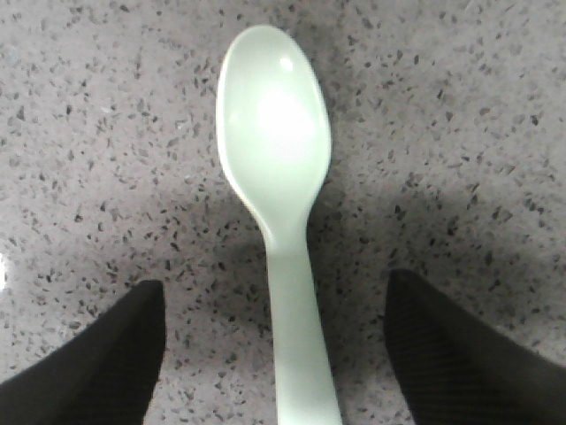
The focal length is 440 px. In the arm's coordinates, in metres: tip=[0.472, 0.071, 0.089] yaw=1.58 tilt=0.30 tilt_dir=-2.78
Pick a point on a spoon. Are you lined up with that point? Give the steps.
Spoon: pixel (271, 119)
Where the gripper would land: (277, 293)
Offset right in the picture ≈ -0.003 m
Offset up in the picture ≈ 0.050 m
Picture right, in the arm's axes = (cos(yaw), sin(yaw)) = (cos(1.58), sin(1.58)) = (-0.009, 1.000)
Picture up, in the arm's axes = (-sin(yaw), cos(yaw)) = (-1.000, -0.009)
Move = offset right × picture right + offset up × picture up = -0.003 × (-0.009, 1.000) + 0.050 × (-1.000, -0.009) = (-0.050, -0.003) m
New position = tip + move = (0.472, 0.071) + (-0.050, -0.003) = (0.422, 0.068) m
Distance to move = √((-0.050)² + (-0.003)²) = 0.050 m
Lined up (within 0.02 m)? 0.050 ≥ 0.02, so no
